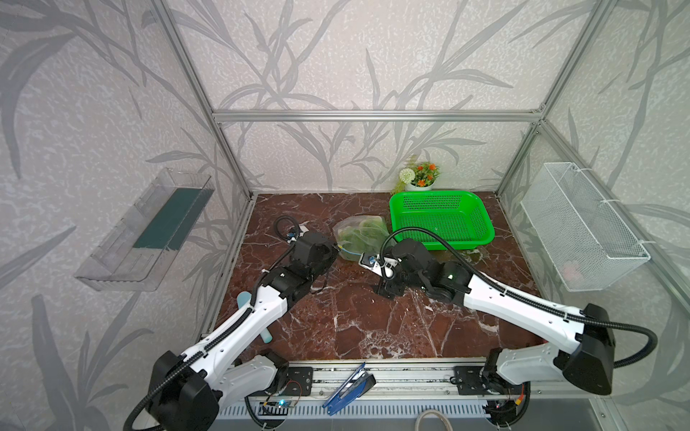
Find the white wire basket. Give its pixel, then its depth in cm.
(590, 245), 63.7 cm
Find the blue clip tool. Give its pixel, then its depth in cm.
(361, 379), 73.3 cm
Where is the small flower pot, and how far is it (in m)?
(409, 186), 1.105 m
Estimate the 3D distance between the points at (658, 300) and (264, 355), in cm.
94.1
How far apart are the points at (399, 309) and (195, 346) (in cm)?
61.0
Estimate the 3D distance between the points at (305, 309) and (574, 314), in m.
0.72
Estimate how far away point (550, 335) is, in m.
0.44
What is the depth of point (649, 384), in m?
0.63
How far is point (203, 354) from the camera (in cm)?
41.9
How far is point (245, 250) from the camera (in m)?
1.04
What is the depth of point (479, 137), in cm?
106.1
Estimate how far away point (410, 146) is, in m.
1.10
